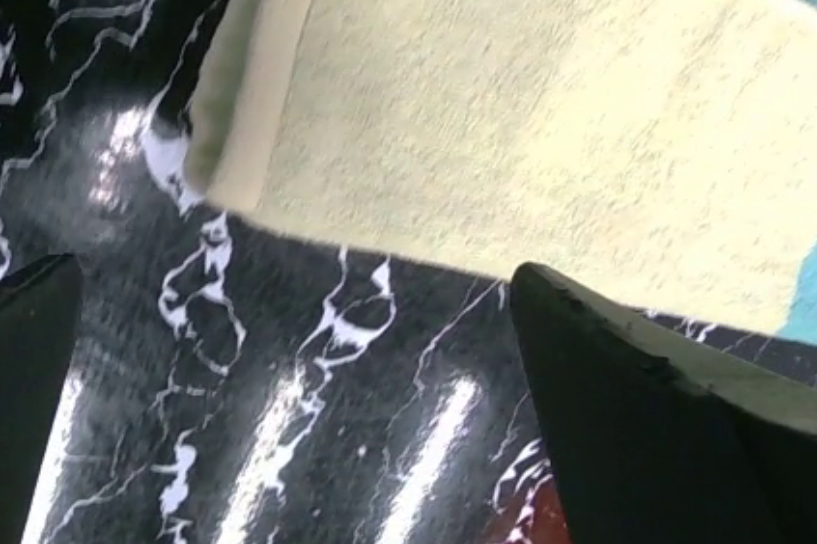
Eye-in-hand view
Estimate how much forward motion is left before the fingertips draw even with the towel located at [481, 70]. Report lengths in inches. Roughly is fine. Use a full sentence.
Only counting the approach direction, the towel located at [481, 70] is forward of the fingertip plane by 3 in.
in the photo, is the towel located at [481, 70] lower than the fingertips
No.
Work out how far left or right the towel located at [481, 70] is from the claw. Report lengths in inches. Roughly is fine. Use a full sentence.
Seen from the wrist camera, the towel located at [481, 70] is offset from the fingertips by 2 in to the right.
